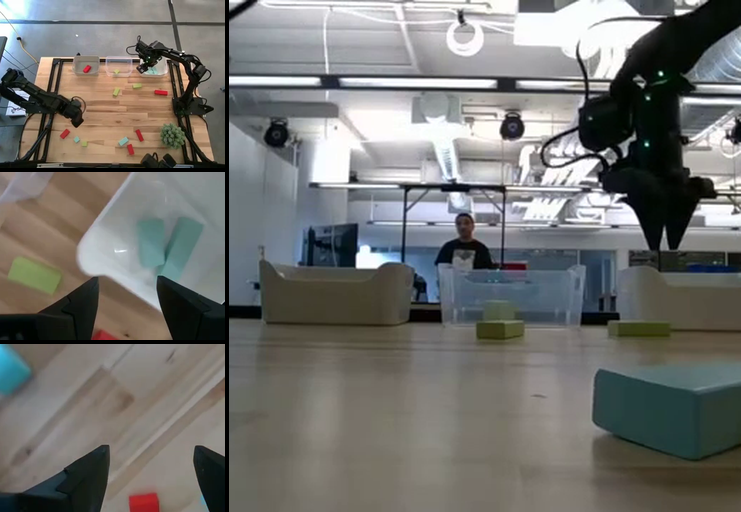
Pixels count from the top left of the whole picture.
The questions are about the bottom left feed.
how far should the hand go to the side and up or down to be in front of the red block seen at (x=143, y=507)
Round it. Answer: Left 0.00 m and down 0.10 m.
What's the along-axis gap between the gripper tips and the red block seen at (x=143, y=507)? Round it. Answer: Approximately 0.07 m.
